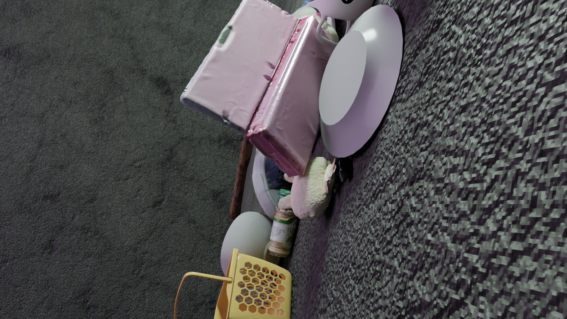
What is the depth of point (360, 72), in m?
0.45
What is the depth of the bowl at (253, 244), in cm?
72.3
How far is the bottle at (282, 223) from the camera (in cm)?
68.2
